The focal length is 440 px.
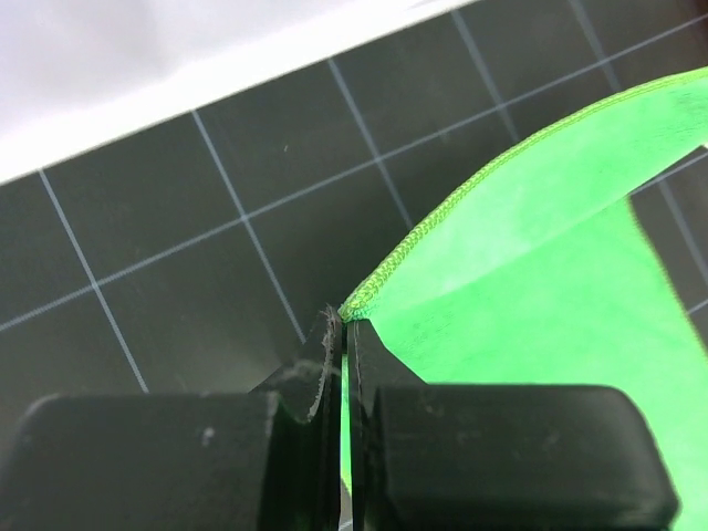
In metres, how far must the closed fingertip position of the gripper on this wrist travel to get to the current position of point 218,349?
0.167

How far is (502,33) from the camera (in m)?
0.342

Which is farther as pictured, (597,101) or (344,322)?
(597,101)

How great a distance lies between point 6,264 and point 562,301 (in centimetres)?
38.2

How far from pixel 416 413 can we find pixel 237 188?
286mm

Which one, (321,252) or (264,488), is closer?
(264,488)

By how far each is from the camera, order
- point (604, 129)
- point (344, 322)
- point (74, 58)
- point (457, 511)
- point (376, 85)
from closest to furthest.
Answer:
point (457, 511)
point (344, 322)
point (604, 129)
point (74, 58)
point (376, 85)

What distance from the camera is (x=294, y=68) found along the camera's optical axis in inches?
12.27

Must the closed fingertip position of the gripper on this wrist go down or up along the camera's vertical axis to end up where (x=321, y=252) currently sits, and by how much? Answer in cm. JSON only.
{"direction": "up", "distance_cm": 2.9}

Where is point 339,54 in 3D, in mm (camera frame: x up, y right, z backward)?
(157, -12, -318)

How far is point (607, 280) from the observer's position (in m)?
0.339

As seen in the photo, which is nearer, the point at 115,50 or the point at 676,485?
the point at 115,50

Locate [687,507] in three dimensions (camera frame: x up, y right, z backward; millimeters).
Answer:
(-186, 258, -335)

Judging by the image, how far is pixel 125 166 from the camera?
0.941 feet

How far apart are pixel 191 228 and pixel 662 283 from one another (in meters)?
0.364

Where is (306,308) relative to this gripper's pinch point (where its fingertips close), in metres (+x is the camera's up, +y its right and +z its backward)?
(-0.009, -0.030, -0.149)

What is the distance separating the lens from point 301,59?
1.027 feet

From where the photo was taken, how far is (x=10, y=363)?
0.872 ft

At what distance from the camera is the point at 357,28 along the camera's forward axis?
32.2cm

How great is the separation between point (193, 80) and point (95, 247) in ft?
0.427

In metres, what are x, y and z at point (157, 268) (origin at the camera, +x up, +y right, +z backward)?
(0.000, -0.130, -0.285)

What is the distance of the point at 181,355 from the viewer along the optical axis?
0.283 meters

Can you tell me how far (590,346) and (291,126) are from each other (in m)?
0.277

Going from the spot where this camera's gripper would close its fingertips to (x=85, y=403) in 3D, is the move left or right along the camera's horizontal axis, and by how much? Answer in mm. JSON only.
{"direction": "left", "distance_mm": 17}

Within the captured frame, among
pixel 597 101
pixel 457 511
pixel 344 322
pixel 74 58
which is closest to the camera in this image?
pixel 457 511

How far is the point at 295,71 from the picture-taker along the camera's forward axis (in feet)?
1.022

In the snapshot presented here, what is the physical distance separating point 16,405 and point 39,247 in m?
0.099
